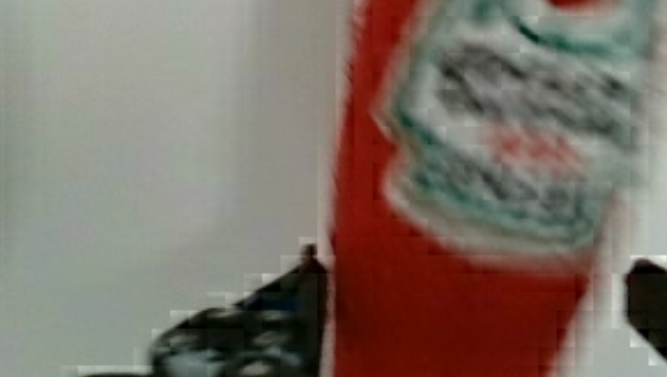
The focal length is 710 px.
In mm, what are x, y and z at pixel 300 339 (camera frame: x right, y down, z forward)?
(-5, 25, 119)

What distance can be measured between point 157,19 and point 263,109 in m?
0.04

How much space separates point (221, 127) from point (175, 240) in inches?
1.23

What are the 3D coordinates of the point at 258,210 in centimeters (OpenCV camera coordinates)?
(-1.9, 0.6, 18.3)

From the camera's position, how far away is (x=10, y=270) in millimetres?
187

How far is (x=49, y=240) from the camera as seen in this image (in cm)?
18.6

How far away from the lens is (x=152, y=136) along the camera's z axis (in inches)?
7.24

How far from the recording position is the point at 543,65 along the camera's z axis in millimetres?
136

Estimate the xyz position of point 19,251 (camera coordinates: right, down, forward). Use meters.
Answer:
(-0.082, 0.016, 0.187)

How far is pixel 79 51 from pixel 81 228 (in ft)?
0.15

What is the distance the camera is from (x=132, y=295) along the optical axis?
0.18m

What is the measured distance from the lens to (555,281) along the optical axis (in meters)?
0.14

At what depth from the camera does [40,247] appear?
0.19 metres

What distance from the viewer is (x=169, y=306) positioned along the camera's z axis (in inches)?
7.24

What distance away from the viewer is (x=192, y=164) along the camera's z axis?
0.599 ft

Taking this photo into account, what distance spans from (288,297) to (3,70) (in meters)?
0.11

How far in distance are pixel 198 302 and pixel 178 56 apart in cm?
6.4
